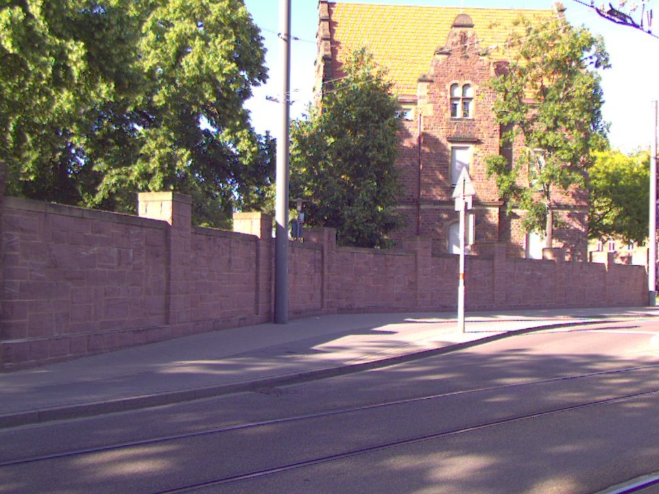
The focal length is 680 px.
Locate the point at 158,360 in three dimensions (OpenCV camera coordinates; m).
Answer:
(-2.55, 1.63, 9.87)

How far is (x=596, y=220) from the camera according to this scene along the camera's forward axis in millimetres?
64380

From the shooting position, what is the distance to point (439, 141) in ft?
145

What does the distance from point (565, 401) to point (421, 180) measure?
36448 mm

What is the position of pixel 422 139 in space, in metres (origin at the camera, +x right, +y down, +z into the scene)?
(5.92, -6.60, 44.08)

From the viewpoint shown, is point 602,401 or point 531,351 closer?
point 602,401

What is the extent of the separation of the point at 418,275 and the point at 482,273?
13.6 feet

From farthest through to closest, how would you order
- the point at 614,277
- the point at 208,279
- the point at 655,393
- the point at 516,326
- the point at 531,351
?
the point at 614,277
the point at 516,326
the point at 208,279
the point at 531,351
the point at 655,393

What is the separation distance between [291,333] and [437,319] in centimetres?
651

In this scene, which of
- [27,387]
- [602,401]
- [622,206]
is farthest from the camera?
[622,206]

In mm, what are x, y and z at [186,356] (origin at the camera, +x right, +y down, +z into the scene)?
(-2208, 1637, 10275)

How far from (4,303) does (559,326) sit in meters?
15.2

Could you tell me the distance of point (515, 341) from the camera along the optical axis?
1526cm

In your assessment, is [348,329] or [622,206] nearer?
[348,329]

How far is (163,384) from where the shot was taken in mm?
8130

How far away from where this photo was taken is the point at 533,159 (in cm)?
4025

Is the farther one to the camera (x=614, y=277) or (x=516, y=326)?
(x=614, y=277)

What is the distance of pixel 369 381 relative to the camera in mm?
9303

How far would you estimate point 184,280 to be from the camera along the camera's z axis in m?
13.2

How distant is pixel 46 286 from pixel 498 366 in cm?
712

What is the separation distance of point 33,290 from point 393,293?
15.8 meters

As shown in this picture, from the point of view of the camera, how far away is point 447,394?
8681 millimetres

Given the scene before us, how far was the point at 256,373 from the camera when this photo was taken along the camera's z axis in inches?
364
